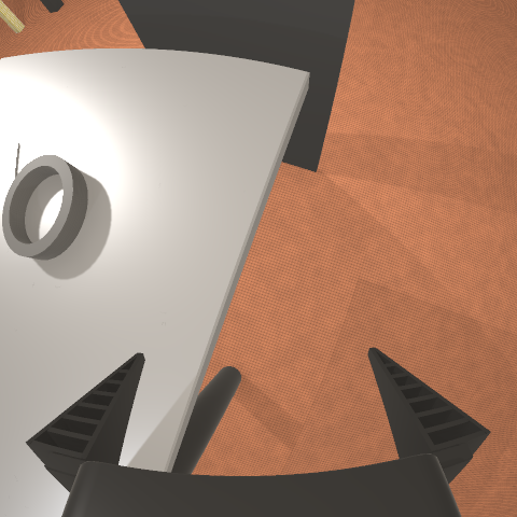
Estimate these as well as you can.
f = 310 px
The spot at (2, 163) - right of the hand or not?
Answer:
Nope
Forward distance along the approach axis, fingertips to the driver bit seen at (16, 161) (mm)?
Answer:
201mm
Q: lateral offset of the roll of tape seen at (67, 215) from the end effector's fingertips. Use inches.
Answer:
6.2in left
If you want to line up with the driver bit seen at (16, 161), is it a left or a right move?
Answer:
Left
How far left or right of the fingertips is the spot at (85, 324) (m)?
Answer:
0.147m left
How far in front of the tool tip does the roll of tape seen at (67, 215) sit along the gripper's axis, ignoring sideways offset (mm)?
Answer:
130mm
